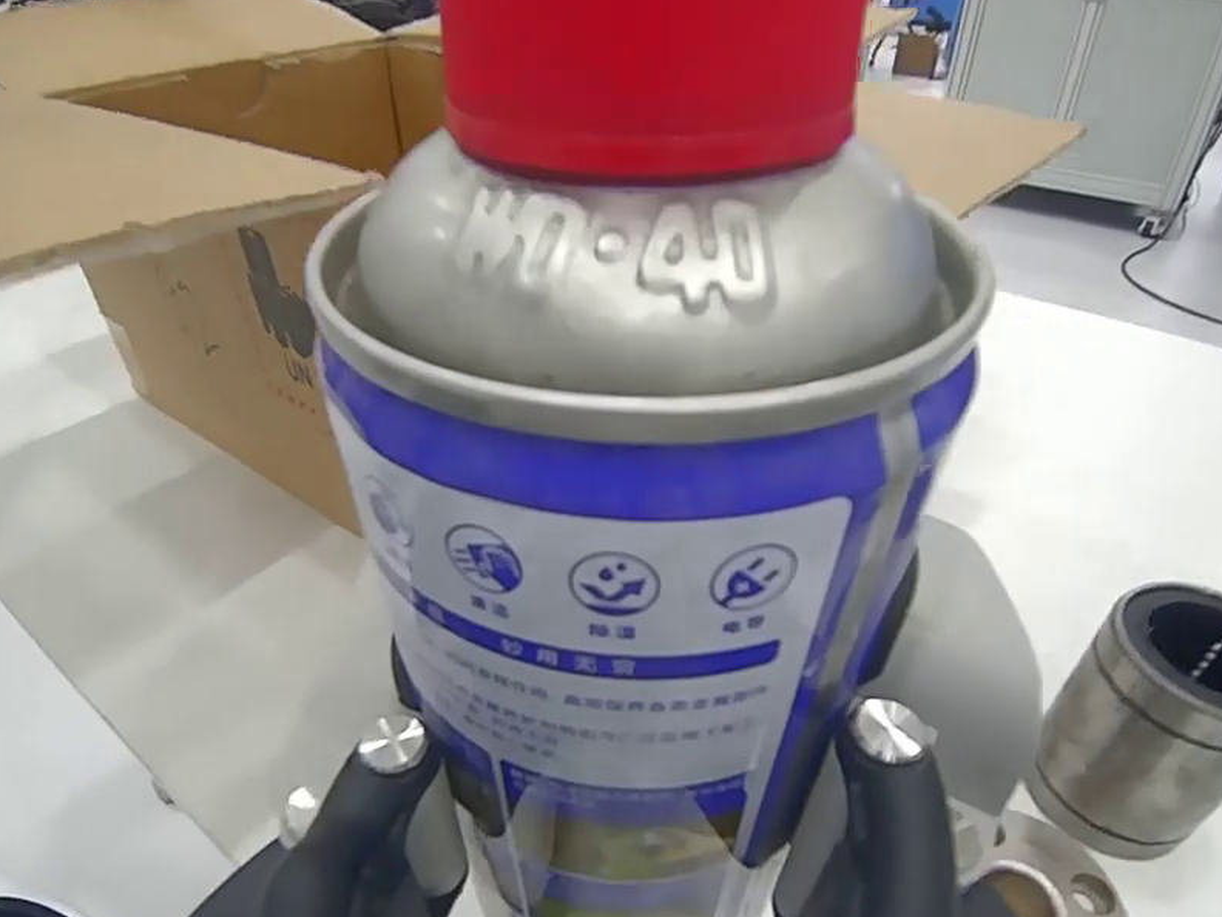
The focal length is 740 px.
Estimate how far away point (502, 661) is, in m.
0.07
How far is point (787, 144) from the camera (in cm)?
5.8
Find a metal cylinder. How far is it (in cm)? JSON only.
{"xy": [1187, 687], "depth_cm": 18.3}
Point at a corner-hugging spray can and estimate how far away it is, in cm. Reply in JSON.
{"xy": [645, 341], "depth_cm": 5.6}
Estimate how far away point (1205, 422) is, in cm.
40.7
